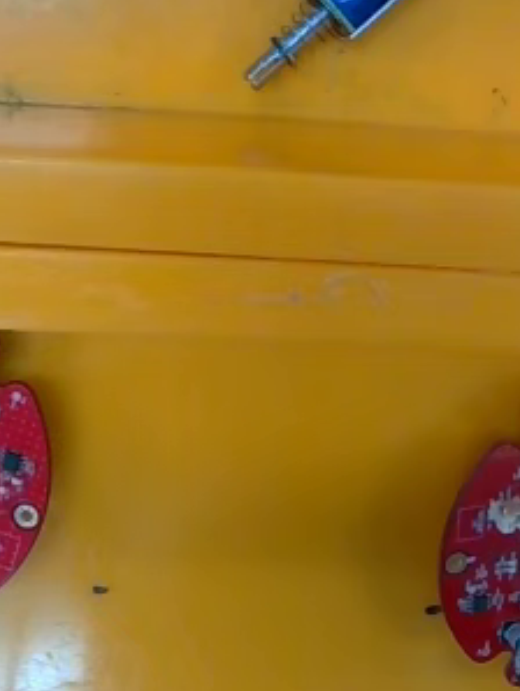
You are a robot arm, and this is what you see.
Q: Which sits closer to the camera, the surface at <386, 288> or the surface at <244, 648>, in this frame?
A) the surface at <244, 648>
B) the surface at <386, 288>
A: B
Q: depth check: the surface at <77, 376> vs the yellow bin at <179, 258>, which is farther
A) the yellow bin at <179, 258>
B) the surface at <77, 376>
A: B
Q: What is the distance between the yellow bin at <179, 258> and the surface at <386, 288>, measured point to point?
A) 37mm
B) 18mm
C) 4mm
D) 9mm
A: A
Q: what is distance of the surface at <449, 311> to the camera
A) 83mm
B) 167mm
C) 336mm
A: B
Q: Along the viewing direction, how far away is the surface at <497, 198>?
A) 303mm
B) 162mm
C) 87mm
A: B
Q: So how far away from us is the surface at <40, 650> in this picture?
A) 421mm
B) 704mm
C) 252mm
D) 1176mm
A: C
Q: Depth of the surface at <49, 158> from the viewer?
A) 304mm
B) 151mm
C) 611mm
A: B
